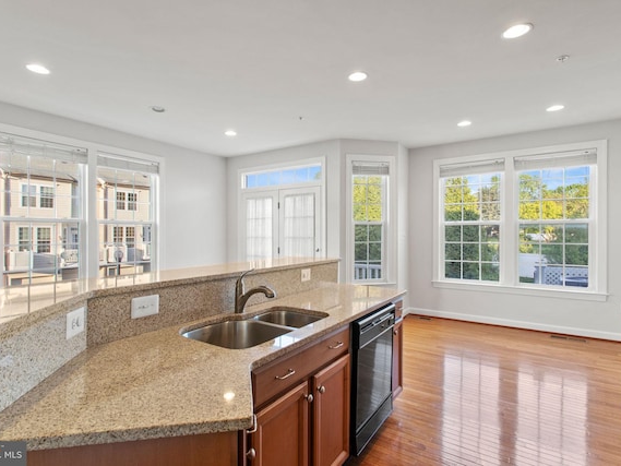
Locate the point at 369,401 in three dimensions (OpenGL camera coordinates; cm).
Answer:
(36, -104, -216)

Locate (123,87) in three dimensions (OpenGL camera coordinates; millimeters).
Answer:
(-1769, 1372, -3232)

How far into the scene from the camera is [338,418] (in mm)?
1857

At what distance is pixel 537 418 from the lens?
102 inches

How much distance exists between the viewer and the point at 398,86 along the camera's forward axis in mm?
3290

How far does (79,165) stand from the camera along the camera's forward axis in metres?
4.26

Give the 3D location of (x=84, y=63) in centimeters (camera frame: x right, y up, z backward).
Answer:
(-183, 137, -275)

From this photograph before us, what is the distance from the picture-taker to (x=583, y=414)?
2.65 meters

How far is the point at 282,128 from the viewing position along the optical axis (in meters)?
4.57

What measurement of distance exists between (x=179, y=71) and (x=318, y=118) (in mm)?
1750

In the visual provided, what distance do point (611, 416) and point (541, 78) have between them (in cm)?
276

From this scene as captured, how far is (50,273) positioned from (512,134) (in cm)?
616

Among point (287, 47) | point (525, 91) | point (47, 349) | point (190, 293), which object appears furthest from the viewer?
point (525, 91)

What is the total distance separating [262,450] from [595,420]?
8.62 ft

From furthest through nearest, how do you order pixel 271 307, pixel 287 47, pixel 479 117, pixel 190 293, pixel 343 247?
pixel 343 247 > pixel 479 117 > pixel 287 47 > pixel 271 307 > pixel 190 293

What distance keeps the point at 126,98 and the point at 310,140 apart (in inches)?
99.5

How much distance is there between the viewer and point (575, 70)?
9.74 ft

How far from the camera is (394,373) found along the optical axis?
2586 mm

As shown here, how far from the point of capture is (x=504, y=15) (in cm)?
220

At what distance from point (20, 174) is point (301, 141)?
349cm

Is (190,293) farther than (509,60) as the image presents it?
No

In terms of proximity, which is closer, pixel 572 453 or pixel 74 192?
pixel 572 453

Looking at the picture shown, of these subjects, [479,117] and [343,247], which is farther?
[343,247]
